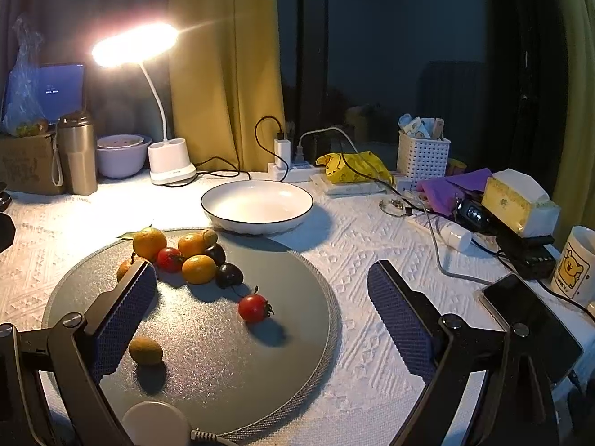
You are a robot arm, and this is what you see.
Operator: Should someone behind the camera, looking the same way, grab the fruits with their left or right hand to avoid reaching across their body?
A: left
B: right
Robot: A: left
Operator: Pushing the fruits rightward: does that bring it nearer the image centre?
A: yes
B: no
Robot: A: yes
